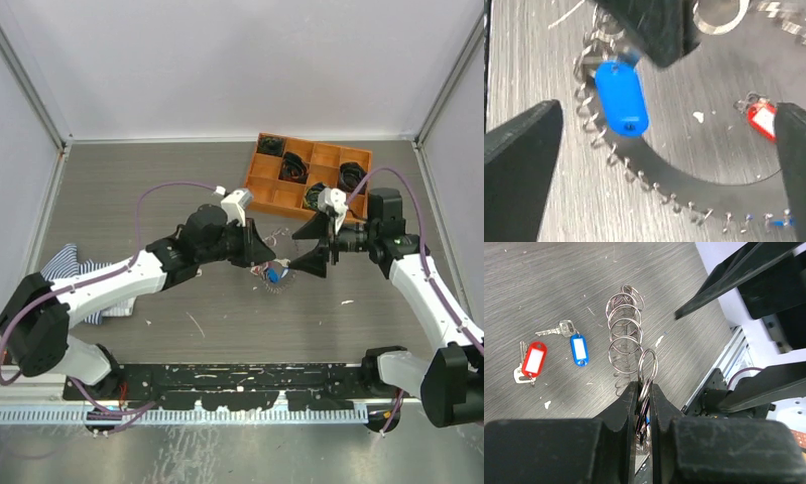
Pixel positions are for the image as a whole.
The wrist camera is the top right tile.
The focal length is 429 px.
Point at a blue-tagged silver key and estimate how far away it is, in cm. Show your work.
Location: (621, 99)
Edge pixels: (600, 104), (643, 93)
Span in the image = sqrt((643 - 600)^2 + (104 - 93)^2) = 44 px
True span ≈ 2.1 cm
Depth = focal length * true span / span in the image = 429 * 2.1 / 44 = 20.5 cm
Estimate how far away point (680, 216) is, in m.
0.325
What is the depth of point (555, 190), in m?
0.349
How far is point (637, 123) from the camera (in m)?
0.211
